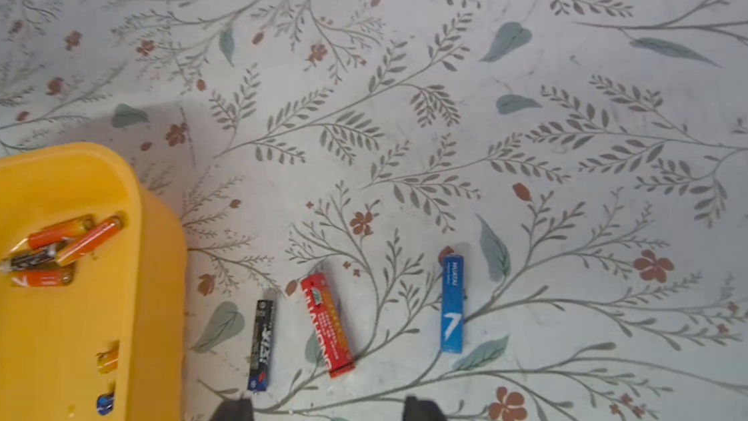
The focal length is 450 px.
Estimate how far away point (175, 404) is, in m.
0.228
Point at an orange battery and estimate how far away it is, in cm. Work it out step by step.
Pixel: (75, 227)
Endpoints: (24, 243), (95, 222)
Size in the image = sqrt((95 - 24)**2 + (243 - 222)**2) = 74 px
Physical size ~ 5.0 cm
Distance from the camera = focal length * physical size / size in the image = 450 * 5.0 / 74 = 30.4 cm
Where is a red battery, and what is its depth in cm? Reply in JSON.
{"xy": [329, 329], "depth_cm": 22.3}
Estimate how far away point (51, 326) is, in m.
0.276
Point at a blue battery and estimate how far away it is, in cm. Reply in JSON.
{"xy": [453, 266], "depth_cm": 22.2}
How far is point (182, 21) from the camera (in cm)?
34.2
